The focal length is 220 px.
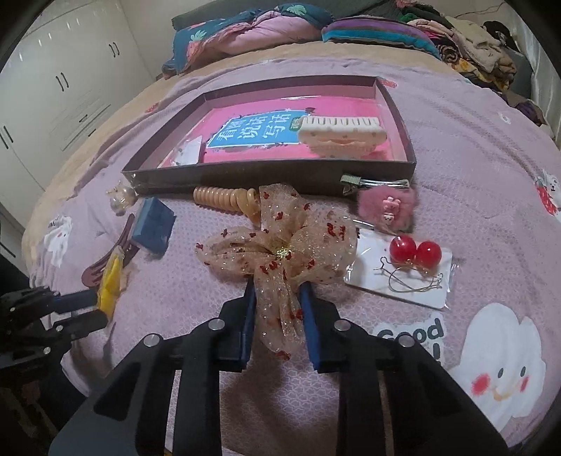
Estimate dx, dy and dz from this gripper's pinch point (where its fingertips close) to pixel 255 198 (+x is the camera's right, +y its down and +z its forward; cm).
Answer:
(-1.8, -6.0, 2.6)

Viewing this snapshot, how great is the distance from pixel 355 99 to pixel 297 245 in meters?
0.27

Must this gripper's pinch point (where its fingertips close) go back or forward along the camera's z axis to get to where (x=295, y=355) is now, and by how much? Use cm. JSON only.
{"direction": "back", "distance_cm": 2.6}

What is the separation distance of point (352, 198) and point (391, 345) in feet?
0.37

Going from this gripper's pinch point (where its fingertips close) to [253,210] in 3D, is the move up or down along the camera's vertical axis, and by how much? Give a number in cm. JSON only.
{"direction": "up", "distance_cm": 5.1}

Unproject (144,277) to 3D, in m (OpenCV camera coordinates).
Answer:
(-0.114, 0.040, 0.155)

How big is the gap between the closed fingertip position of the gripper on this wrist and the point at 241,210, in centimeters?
7.1

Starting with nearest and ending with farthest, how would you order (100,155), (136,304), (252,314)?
(252,314) → (136,304) → (100,155)

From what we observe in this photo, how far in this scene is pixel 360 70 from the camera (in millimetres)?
350

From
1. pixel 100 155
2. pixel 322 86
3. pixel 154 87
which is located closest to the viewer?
pixel 322 86

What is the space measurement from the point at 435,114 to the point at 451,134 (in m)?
0.06

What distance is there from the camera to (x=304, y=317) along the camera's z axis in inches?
3.62

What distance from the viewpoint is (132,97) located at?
173.4cm

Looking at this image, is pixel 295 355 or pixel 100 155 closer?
pixel 295 355

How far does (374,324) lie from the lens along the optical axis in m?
0.10

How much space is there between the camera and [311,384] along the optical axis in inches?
3.66

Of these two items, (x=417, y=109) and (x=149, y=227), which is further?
(x=417, y=109)

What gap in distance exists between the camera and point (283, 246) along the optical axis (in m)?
0.12

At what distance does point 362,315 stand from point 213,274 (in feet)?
0.33

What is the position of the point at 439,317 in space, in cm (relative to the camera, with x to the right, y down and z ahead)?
(9.6, 5.2, 9.4)

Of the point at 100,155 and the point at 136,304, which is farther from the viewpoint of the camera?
the point at 100,155

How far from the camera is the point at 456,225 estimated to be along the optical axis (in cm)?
12.1

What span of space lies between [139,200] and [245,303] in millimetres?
211

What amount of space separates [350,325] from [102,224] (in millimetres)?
299

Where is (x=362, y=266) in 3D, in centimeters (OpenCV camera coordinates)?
(5.2, 2.2, 12.6)

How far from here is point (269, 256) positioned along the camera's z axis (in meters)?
0.12

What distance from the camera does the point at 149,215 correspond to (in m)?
0.16
